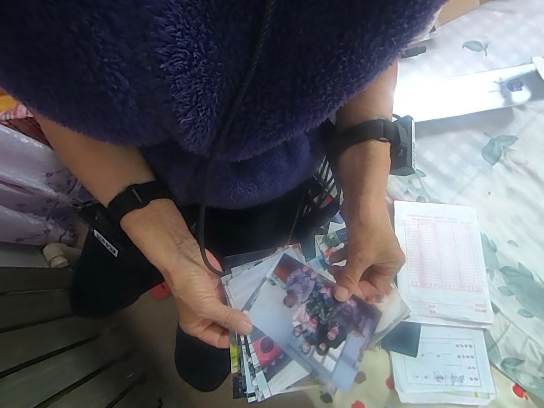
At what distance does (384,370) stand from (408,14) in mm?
440

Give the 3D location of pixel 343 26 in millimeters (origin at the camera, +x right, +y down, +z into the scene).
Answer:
(40, -99, 140)

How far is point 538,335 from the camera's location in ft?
1.29

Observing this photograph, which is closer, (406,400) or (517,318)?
(406,400)

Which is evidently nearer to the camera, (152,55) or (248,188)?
(152,55)

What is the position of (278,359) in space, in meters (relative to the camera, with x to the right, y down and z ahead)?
(0.007, 0.166, 0.268)

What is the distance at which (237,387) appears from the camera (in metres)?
0.27

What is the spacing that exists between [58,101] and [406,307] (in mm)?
467

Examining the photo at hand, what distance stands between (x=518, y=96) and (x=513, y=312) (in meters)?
0.39

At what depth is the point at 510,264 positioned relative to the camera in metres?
0.42

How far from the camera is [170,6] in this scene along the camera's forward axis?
119 millimetres

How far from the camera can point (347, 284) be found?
0.28 meters

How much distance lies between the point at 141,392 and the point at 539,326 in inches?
32.64

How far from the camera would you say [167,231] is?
0.29 meters

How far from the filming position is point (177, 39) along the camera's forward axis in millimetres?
127

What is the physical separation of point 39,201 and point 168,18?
0.97 metres

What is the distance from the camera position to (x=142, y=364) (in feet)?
2.29

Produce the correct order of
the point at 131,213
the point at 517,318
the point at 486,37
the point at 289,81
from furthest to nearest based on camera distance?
1. the point at 486,37
2. the point at 517,318
3. the point at 131,213
4. the point at 289,81

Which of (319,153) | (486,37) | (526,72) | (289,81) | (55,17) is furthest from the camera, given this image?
(486,37)

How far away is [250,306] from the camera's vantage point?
0.967 ft

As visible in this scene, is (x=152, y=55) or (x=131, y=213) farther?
(x=131, y=213)

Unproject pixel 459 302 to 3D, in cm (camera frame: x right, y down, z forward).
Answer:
(28.9, 15.1, 38.6)

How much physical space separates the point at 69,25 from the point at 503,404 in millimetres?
629
